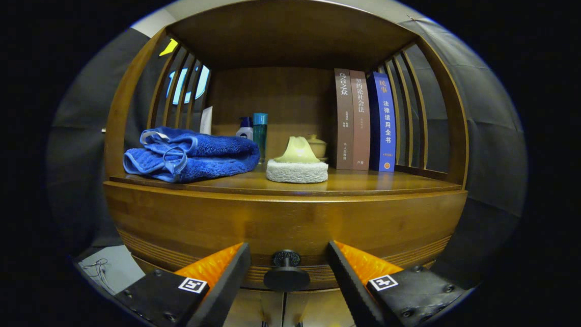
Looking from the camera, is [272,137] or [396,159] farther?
[272,137]

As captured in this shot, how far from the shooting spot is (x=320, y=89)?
486 mm

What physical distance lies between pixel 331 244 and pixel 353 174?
6.58 inches

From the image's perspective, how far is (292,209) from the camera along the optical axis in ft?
0.420

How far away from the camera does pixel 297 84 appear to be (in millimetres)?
482

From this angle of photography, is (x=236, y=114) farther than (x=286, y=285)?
Yes

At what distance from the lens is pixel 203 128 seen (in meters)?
0.396

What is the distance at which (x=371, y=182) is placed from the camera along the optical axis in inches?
7.39

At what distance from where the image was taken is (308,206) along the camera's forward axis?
12.8cm

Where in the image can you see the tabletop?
[376, 183]

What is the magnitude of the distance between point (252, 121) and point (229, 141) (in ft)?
0.776

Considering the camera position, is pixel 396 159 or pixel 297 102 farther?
pixel 297 102

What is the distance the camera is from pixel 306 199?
0.133m

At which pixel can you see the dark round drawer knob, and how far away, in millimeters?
(286, 273), 94 millimeters

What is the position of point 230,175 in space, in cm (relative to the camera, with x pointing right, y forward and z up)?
(-8.1, 21.5, -1.8)

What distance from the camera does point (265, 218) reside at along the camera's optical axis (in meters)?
0.127

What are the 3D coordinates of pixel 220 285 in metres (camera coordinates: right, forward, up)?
(-0.040, 0.062, -0.077)

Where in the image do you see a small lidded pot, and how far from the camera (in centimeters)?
(316, 145), 39.9 centimeters

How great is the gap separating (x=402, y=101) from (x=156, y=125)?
0.594 m

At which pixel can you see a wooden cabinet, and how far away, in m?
(284, 226), 0.128 m

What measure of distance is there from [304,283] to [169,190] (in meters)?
0.158

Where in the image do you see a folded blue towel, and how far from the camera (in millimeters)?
(190,155), 168 millimeters
